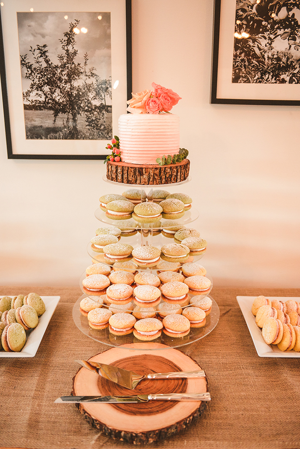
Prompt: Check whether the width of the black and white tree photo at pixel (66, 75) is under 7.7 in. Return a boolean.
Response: false

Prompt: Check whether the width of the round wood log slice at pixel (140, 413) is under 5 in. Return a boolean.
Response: false

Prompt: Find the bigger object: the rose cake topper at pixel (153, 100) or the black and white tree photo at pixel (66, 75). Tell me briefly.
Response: Probably the black and white tree photo.

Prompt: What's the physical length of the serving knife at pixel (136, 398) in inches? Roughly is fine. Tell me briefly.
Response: Roughly 13 in at its longest.

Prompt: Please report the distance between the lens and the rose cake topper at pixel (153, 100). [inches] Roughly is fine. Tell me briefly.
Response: 43 in from the camera.

